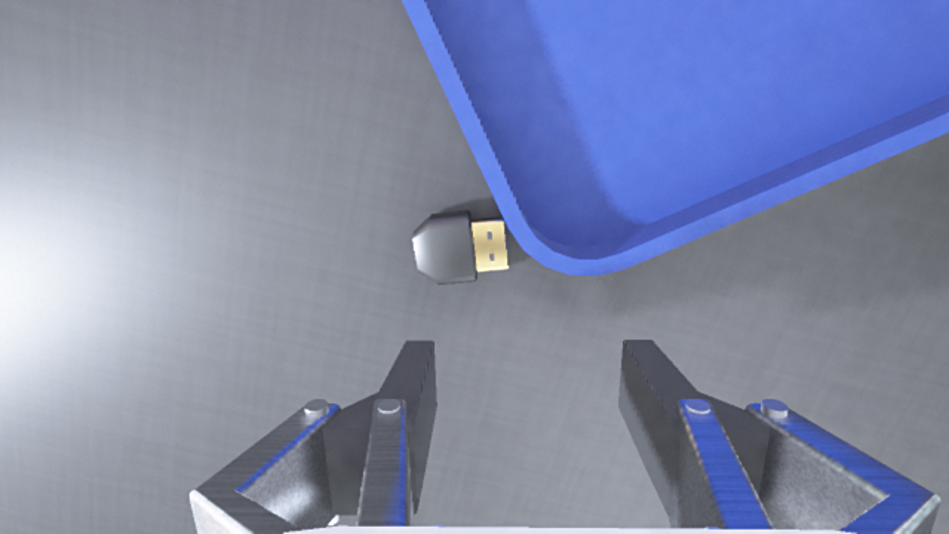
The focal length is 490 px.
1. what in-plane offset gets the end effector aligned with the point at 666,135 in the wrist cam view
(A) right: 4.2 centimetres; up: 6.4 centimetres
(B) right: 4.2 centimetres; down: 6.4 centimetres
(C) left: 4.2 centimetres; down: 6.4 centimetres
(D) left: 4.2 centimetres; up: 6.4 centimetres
A
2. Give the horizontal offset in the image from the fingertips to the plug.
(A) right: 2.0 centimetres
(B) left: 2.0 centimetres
B
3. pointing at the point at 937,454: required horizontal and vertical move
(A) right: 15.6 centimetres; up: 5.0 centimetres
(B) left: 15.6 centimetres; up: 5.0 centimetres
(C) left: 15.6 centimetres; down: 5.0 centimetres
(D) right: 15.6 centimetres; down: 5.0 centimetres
D
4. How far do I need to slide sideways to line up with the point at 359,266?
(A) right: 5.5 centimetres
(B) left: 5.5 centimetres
B
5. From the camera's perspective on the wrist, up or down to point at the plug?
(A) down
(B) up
B
